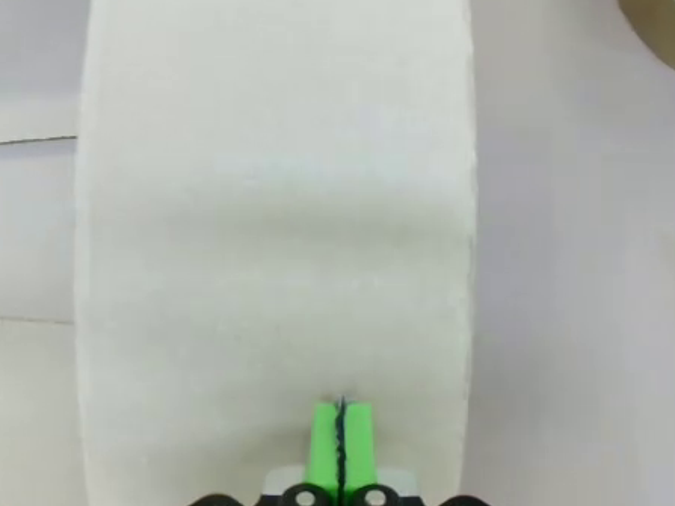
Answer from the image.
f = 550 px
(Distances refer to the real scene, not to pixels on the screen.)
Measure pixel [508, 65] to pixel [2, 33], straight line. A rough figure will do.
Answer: It comes to 29 centimeters.
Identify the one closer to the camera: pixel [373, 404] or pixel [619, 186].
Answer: The nearer one is pixel [373, 404].
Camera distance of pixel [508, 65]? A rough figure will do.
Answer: 27 centimeters or so.
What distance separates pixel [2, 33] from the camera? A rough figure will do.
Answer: About 25 centimeters from the camera.
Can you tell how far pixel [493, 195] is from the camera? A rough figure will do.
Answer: Its depth is about 27 centimeters.
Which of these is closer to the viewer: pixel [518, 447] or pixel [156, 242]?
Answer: Pixel [156, 242], by the look of it.
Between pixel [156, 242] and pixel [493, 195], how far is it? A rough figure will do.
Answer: Roughly 18 centimeters.
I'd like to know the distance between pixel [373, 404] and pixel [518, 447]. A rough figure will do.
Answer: Estimated: 16 centimeters.
